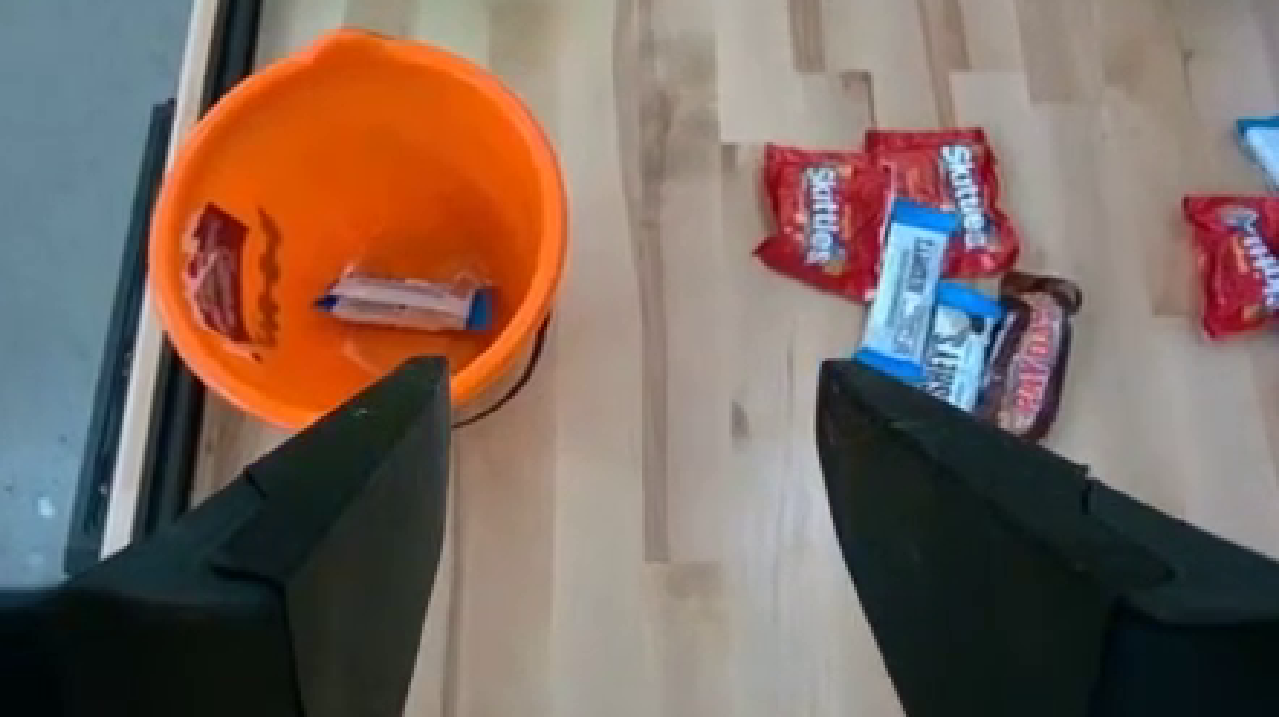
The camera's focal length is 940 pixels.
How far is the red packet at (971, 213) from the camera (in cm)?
49.7
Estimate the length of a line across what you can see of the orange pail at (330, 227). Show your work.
Physical size ≈ 17.0 cm
Endpoints: (147, 251), (566, 197)
Size in pixels = √((566 - 147)² + (251 - 197)²) = 422 px
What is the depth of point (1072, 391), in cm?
47.1
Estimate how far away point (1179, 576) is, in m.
0.06
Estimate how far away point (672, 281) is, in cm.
50.1
